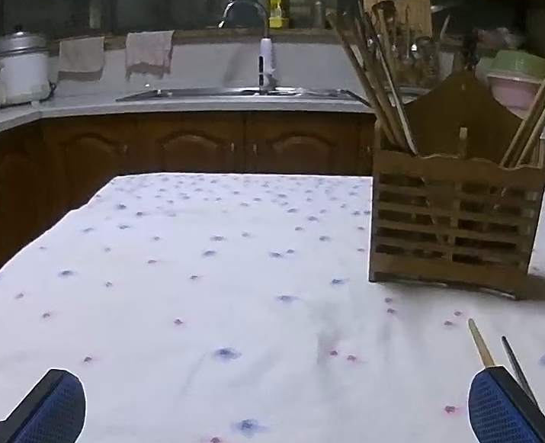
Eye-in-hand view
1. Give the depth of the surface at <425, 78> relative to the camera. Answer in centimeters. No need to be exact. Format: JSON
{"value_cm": 169}
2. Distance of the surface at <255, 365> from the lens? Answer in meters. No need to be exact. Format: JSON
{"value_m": 0.29}
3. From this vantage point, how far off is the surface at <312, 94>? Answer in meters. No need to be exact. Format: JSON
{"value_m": 1.62}
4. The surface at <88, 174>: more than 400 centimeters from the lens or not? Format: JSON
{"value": false}
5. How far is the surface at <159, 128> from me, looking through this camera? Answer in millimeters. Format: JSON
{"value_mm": 1435}
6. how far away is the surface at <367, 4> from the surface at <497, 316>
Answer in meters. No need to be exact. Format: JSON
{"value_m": 1.62}
